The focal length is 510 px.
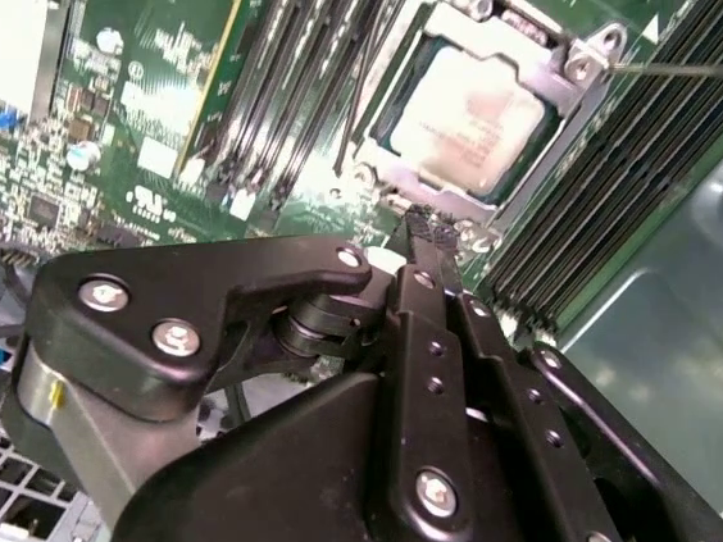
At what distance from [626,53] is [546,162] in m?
0.04

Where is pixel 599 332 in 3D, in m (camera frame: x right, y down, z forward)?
(0.099, 0.026, 0.207)

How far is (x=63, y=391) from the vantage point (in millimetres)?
70

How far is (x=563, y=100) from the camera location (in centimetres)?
17.1

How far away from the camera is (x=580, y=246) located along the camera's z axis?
0.20 meters

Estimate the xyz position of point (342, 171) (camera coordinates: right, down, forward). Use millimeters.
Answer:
(-7, -37, 192)

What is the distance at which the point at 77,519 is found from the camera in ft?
0.70

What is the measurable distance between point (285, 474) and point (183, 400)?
1.8 centimetres

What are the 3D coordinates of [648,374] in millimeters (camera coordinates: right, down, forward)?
(101, 37, 174)

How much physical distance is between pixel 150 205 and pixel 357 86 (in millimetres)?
97

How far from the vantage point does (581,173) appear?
188 millimetres

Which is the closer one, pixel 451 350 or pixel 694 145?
pixel 451 350

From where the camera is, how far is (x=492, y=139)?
178 mm

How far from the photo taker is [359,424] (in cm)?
7.7

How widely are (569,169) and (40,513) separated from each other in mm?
252

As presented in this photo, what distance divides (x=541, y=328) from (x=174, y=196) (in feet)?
0.53

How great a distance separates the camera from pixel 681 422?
0.502 ft

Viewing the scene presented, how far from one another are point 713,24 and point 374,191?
0.12 metres

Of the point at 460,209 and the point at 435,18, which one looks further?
the point at 460,209

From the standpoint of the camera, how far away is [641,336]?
18.5cm

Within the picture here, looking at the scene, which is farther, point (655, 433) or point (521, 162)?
point (521, 162)

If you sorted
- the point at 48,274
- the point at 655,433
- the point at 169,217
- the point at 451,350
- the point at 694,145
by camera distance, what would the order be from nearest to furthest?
1. the point at 48,274
2. the point at 451,350
3. the point at 655,433
4. the point at 694,145
5. the point at 169,217

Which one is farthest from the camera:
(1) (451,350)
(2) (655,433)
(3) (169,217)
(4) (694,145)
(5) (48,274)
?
(3) (169,217)
